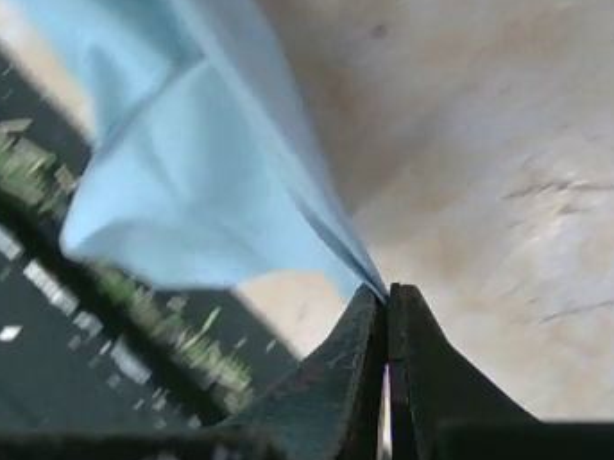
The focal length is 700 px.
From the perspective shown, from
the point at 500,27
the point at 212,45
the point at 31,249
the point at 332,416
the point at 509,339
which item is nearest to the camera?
the point at 332,416

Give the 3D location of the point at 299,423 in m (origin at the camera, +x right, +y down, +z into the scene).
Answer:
(0.000, 0.020, 0.074)

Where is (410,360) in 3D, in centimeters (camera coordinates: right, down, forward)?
(1.4, 1.7, 9.4)

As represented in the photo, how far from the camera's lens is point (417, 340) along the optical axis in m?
0.102

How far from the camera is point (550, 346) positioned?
0.688 ft

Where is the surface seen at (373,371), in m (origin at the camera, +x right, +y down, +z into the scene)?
(0.009, 0.019, 0.094)

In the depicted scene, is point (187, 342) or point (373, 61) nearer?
point (373, 61)

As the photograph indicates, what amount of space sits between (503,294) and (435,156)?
0.155ft

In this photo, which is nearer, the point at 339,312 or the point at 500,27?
the point at 500,27

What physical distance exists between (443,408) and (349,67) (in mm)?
134

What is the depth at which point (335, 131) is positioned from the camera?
20.1 cm

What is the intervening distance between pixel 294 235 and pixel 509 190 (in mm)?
65

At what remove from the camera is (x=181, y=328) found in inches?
9.83

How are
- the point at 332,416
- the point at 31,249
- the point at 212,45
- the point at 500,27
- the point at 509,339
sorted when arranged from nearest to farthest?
1. the point at 332,416
2. the point at 212,45
3. the point at 500,27
4. the point at 509,339
5. the point at 31,249

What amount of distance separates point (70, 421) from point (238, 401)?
0.177 ft

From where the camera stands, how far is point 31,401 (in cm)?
24.6

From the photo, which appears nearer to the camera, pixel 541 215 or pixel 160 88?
pixel 160 88

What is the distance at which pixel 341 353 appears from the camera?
9.9cm

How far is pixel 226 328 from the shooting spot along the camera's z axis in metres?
0.246

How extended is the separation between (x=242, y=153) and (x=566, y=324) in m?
0.111

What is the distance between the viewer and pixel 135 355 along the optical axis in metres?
0.238

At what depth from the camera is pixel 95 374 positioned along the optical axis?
0.239 metres

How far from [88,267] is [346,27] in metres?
0.121
